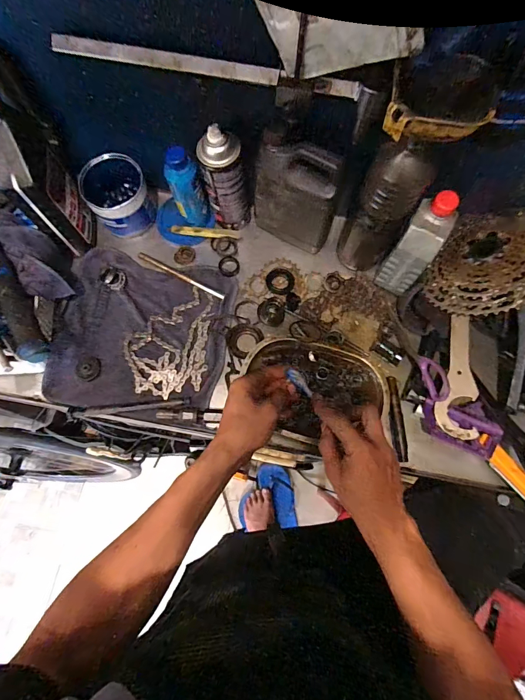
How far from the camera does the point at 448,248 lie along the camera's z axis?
23.51 inches

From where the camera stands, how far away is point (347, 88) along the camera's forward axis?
1.441ft

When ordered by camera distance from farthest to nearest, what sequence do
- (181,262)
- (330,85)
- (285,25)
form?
(181,262) > (330,85) > (285,25)

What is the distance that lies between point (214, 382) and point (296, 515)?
90.1cm

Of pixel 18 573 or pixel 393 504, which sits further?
pixel 18 573

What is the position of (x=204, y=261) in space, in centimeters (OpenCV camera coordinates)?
(-10.2, -15.4, 65.3)

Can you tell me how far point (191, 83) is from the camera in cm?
47.1

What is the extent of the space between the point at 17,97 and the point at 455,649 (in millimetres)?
863

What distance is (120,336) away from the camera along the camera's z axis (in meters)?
0.611

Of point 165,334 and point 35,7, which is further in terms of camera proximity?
point 165,334

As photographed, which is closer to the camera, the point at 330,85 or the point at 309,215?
the point at 330,85

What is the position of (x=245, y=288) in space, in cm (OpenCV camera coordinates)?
(-2.9, -10.5, 63.8)

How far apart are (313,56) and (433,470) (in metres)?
0.552

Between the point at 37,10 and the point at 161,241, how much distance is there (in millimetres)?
319

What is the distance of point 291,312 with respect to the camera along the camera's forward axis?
631mm

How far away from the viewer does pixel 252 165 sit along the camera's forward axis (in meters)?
0.542

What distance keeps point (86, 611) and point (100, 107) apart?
2.003 ft

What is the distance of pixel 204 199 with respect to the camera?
61.8cm

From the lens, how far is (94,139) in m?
0.570

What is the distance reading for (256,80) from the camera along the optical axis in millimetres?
451

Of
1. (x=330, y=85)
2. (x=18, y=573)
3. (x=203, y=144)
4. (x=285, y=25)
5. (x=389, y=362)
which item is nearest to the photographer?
(x=285, y=25)

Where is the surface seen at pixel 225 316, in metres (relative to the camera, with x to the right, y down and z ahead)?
(-0.061, -0.056, 0.621)

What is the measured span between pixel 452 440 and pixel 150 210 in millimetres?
628
